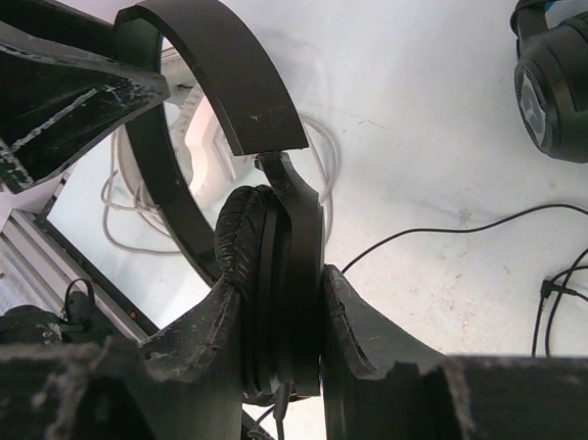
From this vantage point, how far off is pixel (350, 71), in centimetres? 46.1 centimetres
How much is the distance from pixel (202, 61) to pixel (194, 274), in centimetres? 38.8 centimetres
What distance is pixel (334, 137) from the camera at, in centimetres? 45.3 centimetres
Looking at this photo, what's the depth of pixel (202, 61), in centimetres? 13.1 centimetres
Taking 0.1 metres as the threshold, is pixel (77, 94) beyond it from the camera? Yep
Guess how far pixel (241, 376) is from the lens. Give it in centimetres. 10.9 centimetres
